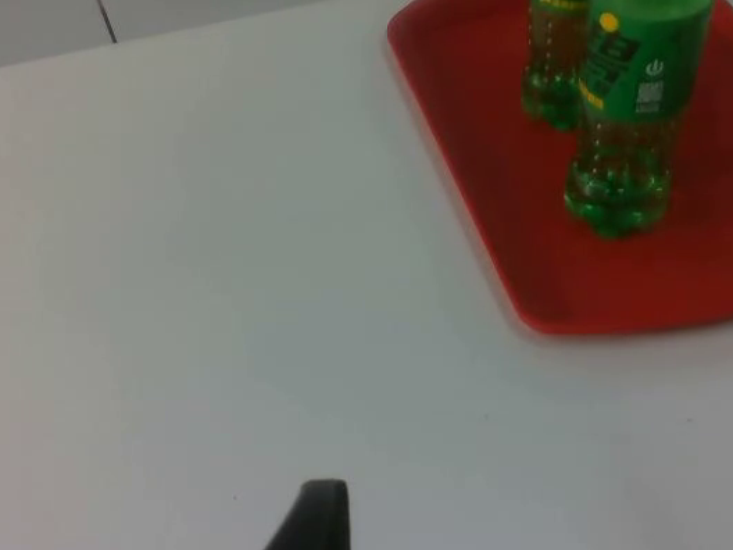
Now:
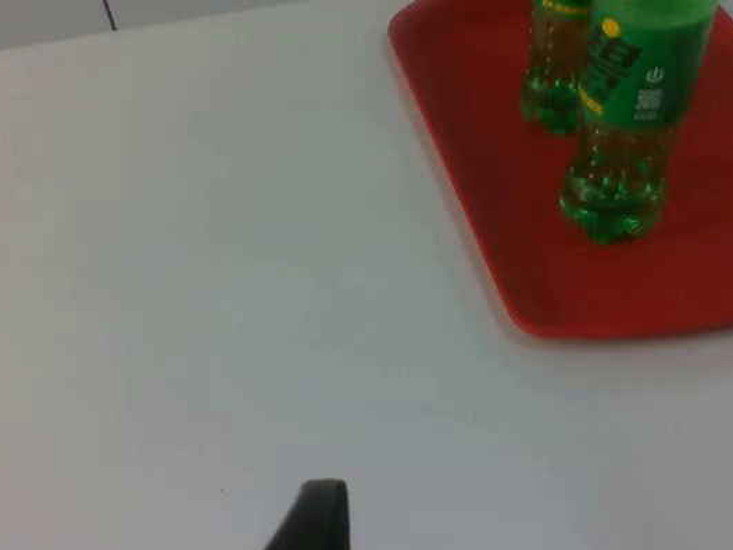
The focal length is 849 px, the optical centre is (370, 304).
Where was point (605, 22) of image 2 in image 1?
[603, 17]
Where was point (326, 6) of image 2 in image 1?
[325, 10]
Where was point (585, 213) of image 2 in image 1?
[589, 208]
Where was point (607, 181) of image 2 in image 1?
[611, 175]
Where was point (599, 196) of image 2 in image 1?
[603, 190]
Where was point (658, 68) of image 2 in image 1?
[658, 61]
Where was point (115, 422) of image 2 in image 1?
[127, 433]
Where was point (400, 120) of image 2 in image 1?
[402, 121]
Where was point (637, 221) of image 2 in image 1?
[643, 214]
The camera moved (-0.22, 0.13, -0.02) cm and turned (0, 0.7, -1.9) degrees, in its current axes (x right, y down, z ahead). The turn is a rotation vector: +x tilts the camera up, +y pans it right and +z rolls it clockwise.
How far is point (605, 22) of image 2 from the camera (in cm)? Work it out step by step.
In image 1: (603, 17)
Lens distortion: small
With the camera's turn undone = (603, 17) rotated by (0, -0.7, 1.9) degrees = (601, 26)
Shift in x = 601 − 605 = -4 px, too small to triangulate
Depth ≈ 42.9 cm
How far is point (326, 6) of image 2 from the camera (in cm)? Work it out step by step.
In image 1: (325, 10)
Lens distortion: small
With the camera's turn undone = (325, 10) rotated by (0, -0.7, 1.9) degrees = (324, 8)
Shift in x = 324 − 326 = -2 px, too small to triangulate
Depth ≈ 73.3 cm
